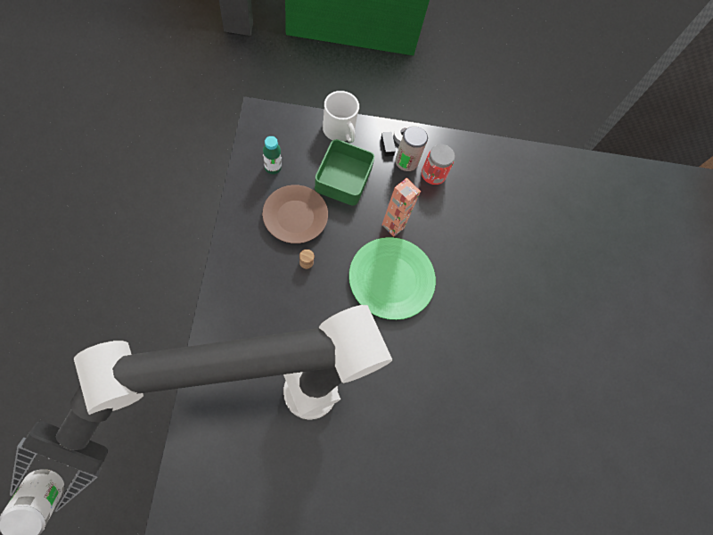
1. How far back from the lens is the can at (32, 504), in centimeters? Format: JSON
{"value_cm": 92}
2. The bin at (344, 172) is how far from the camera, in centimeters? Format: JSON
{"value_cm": 143}
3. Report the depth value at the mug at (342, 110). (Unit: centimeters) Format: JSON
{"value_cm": 147}
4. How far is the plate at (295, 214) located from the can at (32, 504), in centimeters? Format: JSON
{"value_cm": 82}
